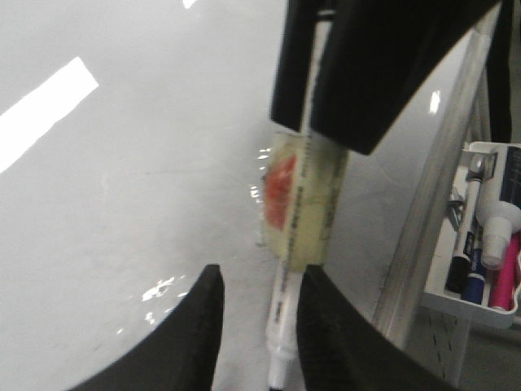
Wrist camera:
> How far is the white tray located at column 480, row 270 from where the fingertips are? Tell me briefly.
Close to 324 mm.
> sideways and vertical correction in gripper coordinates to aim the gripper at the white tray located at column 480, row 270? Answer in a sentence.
The gripper should go 202 mm right and 134 mm down.
